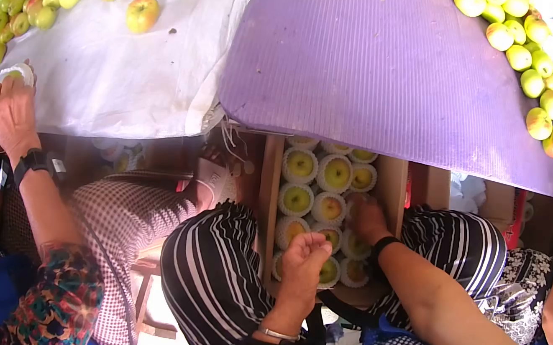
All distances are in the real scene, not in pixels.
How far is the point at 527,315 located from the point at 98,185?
0.831m

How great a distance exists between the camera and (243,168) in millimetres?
658

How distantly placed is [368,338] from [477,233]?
0.796 feet

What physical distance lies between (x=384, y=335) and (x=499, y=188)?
0.616 metres

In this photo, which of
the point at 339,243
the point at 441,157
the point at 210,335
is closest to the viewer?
the point at 210,335

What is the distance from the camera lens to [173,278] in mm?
276

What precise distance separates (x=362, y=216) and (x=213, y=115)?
372mm

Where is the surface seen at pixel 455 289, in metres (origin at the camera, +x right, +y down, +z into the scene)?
(0.232, 0.155, 0.252)

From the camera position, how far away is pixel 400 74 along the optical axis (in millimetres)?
332

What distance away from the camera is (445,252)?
343 mm

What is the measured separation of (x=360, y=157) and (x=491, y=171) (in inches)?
13.50

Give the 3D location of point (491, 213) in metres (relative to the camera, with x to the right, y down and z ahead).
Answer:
(0.637, 0.118, 0.561)

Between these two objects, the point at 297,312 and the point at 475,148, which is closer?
the point at 297,312

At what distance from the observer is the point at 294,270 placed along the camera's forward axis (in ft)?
1.029

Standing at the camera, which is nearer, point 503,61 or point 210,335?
point 210,335

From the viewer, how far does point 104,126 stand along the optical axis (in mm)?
309

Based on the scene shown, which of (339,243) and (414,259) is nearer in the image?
(414,259)

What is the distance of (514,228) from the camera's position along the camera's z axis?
51.0cm

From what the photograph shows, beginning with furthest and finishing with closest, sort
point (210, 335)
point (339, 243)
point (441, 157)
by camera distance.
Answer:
point (339, 243)
point (441, 157)
point (210, 335)

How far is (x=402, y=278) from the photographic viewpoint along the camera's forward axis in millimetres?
328

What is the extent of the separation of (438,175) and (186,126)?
0.551m

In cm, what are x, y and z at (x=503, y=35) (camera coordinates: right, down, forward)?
(44.1, -29.1, 30.4)

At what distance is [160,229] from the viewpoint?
1.333 ft
